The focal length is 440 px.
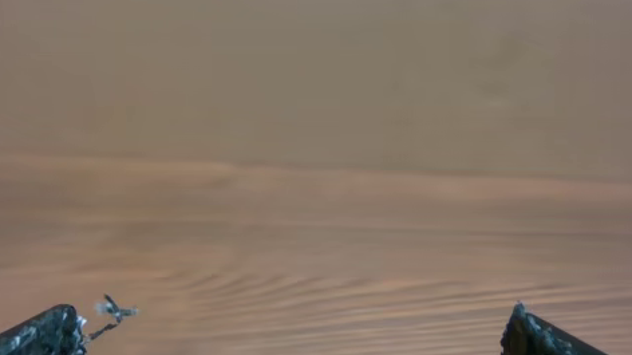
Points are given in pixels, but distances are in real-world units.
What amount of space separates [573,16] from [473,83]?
0.491 feet

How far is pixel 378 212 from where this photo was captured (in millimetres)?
529

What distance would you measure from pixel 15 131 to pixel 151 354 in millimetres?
459

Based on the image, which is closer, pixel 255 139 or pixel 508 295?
pixel 508 295

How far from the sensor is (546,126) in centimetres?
64.5

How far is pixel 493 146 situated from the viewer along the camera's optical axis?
65.2 centimetres

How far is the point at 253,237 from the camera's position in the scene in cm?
45.9

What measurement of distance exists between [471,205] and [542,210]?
91mm

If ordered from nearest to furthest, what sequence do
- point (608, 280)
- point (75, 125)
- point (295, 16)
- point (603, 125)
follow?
point (608, 280) → point (295, 16) → point (75, 125) → point (603, 125)

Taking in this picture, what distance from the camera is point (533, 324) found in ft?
0.285

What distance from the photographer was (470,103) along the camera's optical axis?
2.044ft

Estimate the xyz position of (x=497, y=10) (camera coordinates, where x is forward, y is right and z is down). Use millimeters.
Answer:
(572, 235, -218)

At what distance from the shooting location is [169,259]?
413 millimetres

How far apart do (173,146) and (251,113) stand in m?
0.123

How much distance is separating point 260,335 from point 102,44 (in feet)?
1.432

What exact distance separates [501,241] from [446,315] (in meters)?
0.155

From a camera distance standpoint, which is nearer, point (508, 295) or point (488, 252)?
point (508, 295)

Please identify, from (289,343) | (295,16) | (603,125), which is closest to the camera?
(289,343)

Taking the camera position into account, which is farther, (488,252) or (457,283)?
(488,252)

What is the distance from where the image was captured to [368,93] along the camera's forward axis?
0.606 metres

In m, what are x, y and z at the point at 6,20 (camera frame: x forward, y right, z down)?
(0.535, -0.397, -0.201)

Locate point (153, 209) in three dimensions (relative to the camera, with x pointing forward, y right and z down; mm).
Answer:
(492, -187, 37)

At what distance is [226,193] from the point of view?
0.540 m
